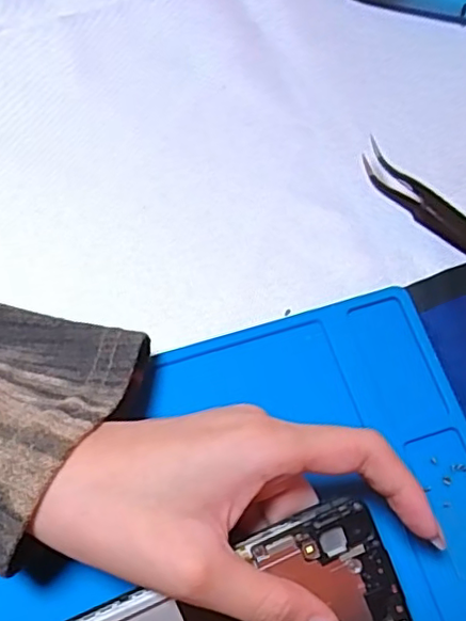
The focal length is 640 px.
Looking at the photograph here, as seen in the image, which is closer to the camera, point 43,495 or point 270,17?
point 43,495

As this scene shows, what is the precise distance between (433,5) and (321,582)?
1.001 feet

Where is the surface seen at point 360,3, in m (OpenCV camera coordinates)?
(0.069, -0.159, 0.378)

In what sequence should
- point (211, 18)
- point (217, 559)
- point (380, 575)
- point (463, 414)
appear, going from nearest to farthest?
point (217, 559) → point (380, 575) → point (463, 414) → point (211, 18)

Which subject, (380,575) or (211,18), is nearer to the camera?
(380,575)

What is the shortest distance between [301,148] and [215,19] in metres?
0.089

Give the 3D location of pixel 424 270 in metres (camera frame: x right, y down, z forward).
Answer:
(0.088, -0.017, 0.301)

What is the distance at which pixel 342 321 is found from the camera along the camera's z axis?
0.937 feet

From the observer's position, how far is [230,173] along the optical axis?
1.065 ft

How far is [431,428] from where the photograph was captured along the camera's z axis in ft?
0.866

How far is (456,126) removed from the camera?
34.0 cm

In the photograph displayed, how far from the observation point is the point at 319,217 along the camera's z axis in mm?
314

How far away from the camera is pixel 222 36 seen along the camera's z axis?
0.362m

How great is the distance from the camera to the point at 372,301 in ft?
0.949

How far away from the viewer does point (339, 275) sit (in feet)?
0.973

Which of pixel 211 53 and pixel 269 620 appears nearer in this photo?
pixel 269 620

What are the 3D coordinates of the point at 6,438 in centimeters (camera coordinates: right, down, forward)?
(-7.2, 4.1, 20.2)

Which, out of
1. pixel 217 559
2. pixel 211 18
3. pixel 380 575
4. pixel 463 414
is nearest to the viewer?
pixel 217 559

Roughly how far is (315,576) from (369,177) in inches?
7.57

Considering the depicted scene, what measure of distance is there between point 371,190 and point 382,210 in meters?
0.011

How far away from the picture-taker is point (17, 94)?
345 mm

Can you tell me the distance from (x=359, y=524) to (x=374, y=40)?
10.34 inches
